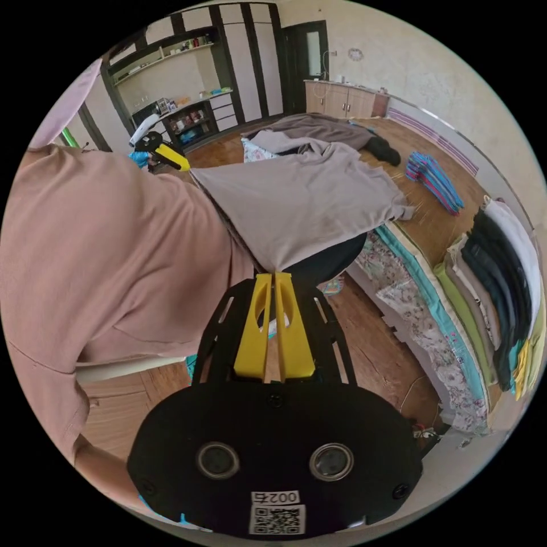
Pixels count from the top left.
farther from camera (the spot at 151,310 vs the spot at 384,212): the spot at 384,212
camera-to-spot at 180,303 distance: 0.211 m
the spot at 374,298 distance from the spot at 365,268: 0.273 m
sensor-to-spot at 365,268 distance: 0.691 m
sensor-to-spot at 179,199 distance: 0.240 m
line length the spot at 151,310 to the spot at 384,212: 0.640 m
